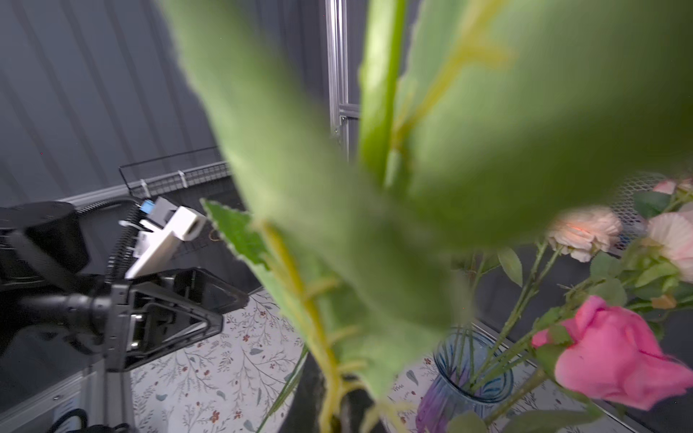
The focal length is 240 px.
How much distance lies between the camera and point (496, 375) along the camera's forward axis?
32.2 cm

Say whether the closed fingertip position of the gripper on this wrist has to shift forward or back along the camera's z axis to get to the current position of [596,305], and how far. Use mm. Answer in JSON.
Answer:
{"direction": "forward", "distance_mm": 55}

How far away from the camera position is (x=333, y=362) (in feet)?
0.26

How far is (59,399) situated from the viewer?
1.744ft

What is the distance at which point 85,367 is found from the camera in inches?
23.11

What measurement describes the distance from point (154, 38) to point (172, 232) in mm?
437

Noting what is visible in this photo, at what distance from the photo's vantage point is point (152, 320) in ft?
0.71

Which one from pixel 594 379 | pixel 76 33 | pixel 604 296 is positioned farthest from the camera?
pixel 76 33

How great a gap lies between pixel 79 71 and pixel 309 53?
0.49m

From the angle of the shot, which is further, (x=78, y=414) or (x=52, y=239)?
(x=78, y=414)

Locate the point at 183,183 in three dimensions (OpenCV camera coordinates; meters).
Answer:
(-0.351, -0.060, 0.568)

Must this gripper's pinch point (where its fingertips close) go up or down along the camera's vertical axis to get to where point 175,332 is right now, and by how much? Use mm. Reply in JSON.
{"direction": "down", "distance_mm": 59}

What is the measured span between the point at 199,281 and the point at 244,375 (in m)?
0.36

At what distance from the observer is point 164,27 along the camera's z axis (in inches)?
18.86

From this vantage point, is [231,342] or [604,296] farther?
[231,342]

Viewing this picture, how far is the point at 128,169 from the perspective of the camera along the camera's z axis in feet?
1.68

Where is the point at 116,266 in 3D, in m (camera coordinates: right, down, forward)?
(-0.227, 0.055, 0.253)

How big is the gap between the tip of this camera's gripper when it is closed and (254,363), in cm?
58.9

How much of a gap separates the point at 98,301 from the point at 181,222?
102mm

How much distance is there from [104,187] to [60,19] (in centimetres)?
27.1

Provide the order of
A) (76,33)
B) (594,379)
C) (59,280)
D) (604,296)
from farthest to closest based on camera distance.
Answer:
(76,33) → (59,280) → (604,296) → (594,379)

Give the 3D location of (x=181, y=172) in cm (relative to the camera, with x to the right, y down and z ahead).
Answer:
(-35.1, -8.3, 56.2)

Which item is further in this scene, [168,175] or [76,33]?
[168,175]

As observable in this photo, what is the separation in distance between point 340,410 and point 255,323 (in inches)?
26.87

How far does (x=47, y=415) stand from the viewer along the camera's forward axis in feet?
1.67

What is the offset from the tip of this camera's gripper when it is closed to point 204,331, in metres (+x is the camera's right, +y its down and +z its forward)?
(-0.119, 0.054, 0.131)

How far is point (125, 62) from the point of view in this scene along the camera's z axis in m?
0.46
